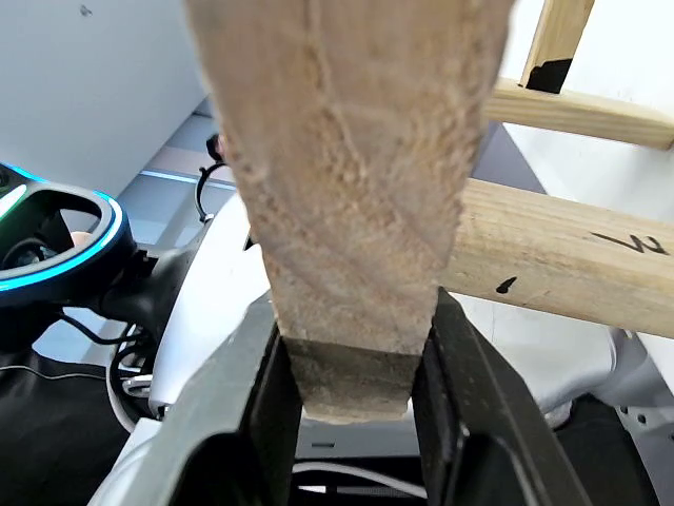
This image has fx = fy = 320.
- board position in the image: (x=348, y=190)
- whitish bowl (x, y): no whitish bowl in view
